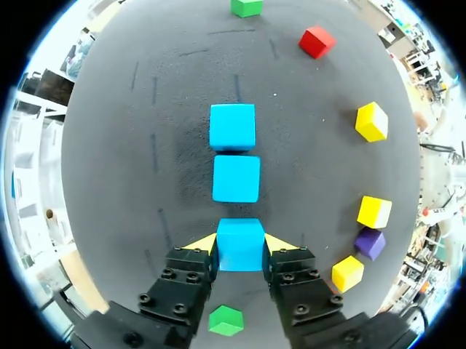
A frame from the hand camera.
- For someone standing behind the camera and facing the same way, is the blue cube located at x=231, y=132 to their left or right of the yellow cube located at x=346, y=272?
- left
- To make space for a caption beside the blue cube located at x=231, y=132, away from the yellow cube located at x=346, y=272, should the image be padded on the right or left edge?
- left
